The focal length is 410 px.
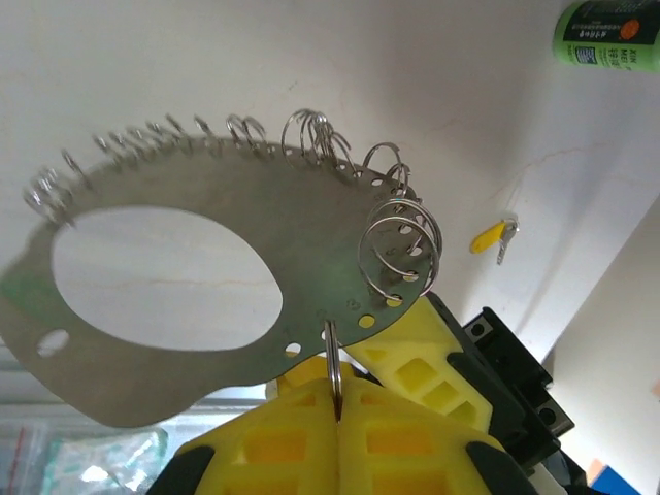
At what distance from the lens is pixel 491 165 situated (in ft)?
1.266

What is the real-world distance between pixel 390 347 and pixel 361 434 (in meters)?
0.059

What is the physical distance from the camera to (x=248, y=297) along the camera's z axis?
13.01 inches

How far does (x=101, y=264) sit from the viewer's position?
0.874 feet

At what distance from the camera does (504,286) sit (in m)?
0.490

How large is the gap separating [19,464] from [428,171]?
15.66 inches

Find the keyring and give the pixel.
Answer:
[398, 249]

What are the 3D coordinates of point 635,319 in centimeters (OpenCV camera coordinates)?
(47.0, 11.1, 61.8)

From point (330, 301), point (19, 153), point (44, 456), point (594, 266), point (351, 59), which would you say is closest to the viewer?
point (330, 301)

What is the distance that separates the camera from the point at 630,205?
21.15 inches

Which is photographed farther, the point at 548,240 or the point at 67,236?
the point at 548,240

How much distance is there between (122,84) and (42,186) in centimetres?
7.4

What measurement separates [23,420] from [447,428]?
0.342 m

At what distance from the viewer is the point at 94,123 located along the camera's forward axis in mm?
229

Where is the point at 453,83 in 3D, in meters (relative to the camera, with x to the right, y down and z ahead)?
(0.098, -0.132, 0.324)

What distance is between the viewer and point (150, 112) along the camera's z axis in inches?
9.40

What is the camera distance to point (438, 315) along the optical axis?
0.132 meters

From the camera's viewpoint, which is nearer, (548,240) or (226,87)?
(226,87)
